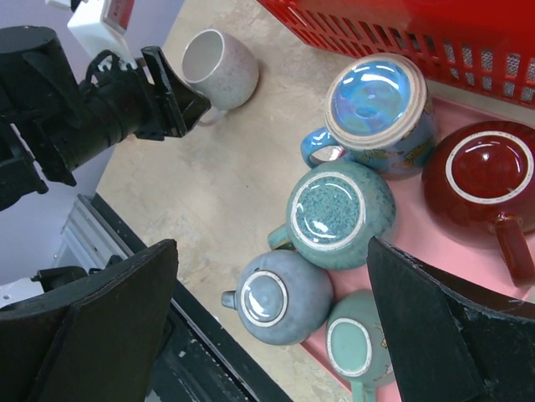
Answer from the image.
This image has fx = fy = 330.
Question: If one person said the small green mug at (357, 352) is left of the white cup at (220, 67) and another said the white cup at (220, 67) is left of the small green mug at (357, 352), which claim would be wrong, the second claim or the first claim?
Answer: the first claim

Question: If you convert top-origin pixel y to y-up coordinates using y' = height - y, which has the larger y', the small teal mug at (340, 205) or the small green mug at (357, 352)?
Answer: the small teal mug

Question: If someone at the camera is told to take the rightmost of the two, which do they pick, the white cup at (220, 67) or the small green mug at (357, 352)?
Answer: the small green mug

